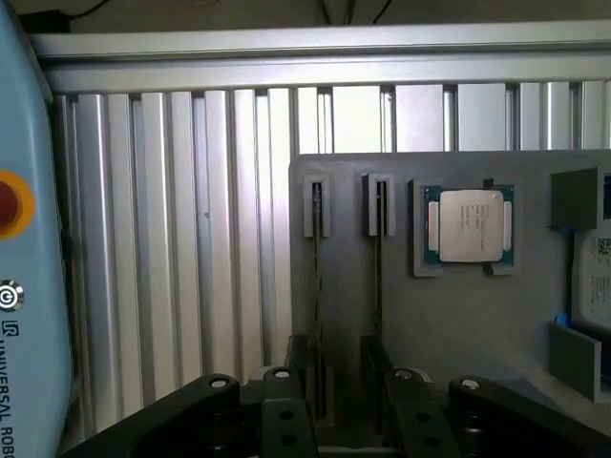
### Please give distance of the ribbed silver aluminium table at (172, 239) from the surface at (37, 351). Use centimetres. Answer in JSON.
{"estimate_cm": 9.6}

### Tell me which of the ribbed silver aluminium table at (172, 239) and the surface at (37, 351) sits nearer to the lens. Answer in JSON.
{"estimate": "surface at (37, 351)"}

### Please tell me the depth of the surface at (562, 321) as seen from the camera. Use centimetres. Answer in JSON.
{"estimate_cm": 23.2}

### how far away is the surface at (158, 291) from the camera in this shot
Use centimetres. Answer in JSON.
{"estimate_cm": 24.7}

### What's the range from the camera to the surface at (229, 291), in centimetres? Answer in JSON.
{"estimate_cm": 24.6}

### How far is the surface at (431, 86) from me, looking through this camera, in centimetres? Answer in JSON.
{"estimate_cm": 23.9}

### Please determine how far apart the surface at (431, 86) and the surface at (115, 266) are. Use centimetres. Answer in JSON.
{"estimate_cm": 23.6}

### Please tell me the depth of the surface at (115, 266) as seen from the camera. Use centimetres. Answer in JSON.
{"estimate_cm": 24.7}

